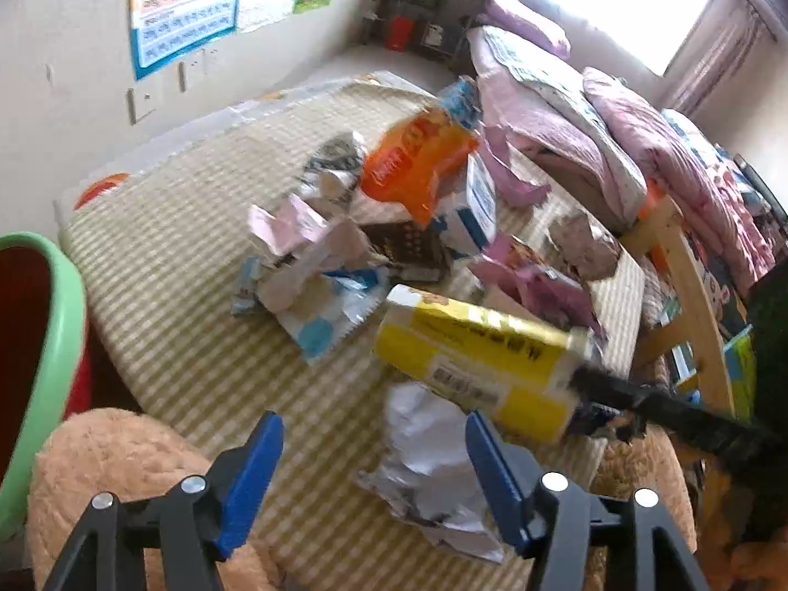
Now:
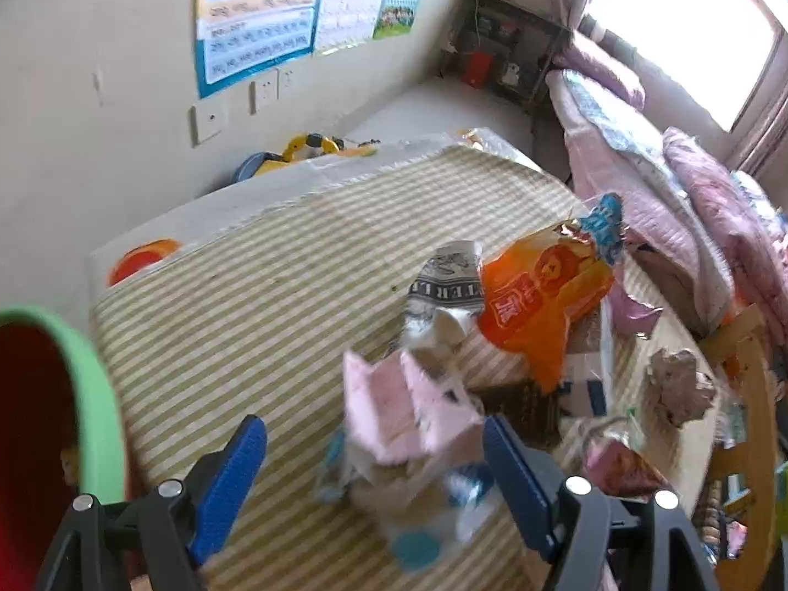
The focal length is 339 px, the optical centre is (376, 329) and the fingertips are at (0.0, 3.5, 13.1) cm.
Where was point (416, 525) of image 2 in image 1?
[314, 314]
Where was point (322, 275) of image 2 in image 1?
[240, 176]
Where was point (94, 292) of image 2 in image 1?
[62, 218]
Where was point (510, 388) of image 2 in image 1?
[391, 225]
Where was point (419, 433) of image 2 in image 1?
[301, 233]
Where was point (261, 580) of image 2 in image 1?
[190, 399]
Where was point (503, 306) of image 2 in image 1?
[379, 170]
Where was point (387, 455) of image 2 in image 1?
[279, 252]
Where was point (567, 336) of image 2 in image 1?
[437, 186]
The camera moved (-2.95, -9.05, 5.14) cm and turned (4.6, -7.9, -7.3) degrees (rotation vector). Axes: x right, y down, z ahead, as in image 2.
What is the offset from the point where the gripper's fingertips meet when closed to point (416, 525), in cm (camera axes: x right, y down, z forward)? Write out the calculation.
Same point in image 1: (314, 314)
Lens distortion: too large to triangulate
Estimated depth ≈ 14.4 cm
Right of the camera ≈ 2.0 cm
Down from the camera ≈ 9.6 cm
Offset = (right, down, depth) - fingertips = (2.0, 9.6, 14.4) - (0.0, 3.5, 13.1) = (2.0, 6.1, 1.3) cm
Between the fingers? no
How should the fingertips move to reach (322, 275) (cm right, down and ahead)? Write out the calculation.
Same point in image 1: (240, 176)
Lens distortion: too large to triangulate
Estimated depth ≈ 24.0 cm
Right of the camera = (x - centre x) × depth / focal length = (322 - 376) × 24.0 / 339 = -3.8 cm
Down from the camera = (y - centre y) × depth / focal length = (275 - 329) × 24.0 / 339 = -3.8 cm
Offset = (right, down, depth) - fingertips = (-3.8, -3.8, 24.0) - (0.0, 3.5, 13.1) = (-3.8, -7.3, 10.9) cm
Between the fingers? no
